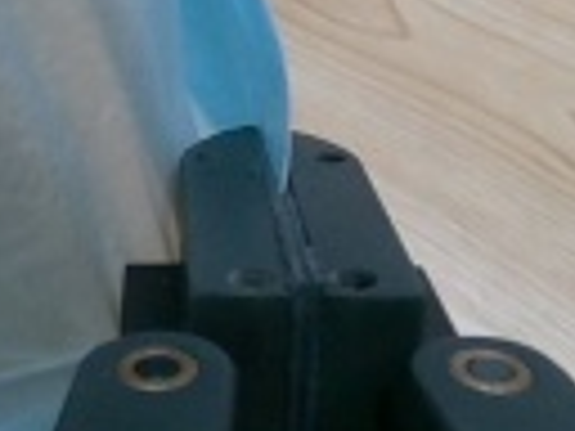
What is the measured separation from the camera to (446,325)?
0.284ft

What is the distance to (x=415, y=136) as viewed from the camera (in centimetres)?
19.4

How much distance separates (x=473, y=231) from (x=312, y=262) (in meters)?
0.103

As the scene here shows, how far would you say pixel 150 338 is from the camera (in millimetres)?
74

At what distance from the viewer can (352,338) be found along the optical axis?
0.080m

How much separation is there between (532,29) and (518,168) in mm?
34

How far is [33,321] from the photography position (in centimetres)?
16.0

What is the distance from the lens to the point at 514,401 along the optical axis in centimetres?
7.0

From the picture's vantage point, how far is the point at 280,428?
0.266 ft

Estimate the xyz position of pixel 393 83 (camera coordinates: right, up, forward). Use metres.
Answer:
(0.021, 0.027, 0.201)

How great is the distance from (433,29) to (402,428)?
14.4cm

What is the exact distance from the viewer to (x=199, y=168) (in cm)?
11.0

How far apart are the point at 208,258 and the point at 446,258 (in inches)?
4.04

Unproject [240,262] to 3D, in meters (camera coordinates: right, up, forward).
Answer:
(-0.004, -0.004, 0.084)

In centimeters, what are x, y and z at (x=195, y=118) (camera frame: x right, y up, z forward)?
(-1.3, 1.3, 13.2)

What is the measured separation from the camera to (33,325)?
0.160 m
